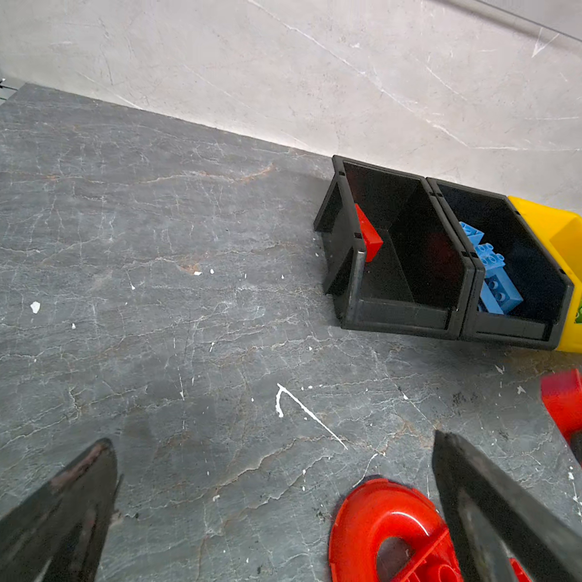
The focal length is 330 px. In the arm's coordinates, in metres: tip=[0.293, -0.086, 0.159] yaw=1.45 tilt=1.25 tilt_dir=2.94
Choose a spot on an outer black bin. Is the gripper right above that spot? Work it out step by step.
Outer black bin: pixel (408, 292)
Where the gripper would land: (218, 543)
Offset right in the picture ≈ 0.189 m
Offset up in the picture ≈ 0.219 m
Picture right, in the arm's axes = (cos(yaw), sin(yaw)) = (cos(1.45), sin(1.45)) = (0.121, 0.993)
Picture up, in the arm's axes = (-sin(yaw), cos(yaw)) = (-0.993, 0.121)
Move = offset right × picture right + offset up × picture up = 0.189 × (0.121, 0.993) + 0.219 × (-0.993, 0.121) = (-0.195, 0.214) m
Target = tip + move = (0.293, -0.086) + (-0.195, 0.214) = (0.098, 0.128) m
Distance to move = √((-0.195)² + 0.214²) = 0.290 m
Lined up (within 0.02 m)? 0.290 ≥ 0.02, so no
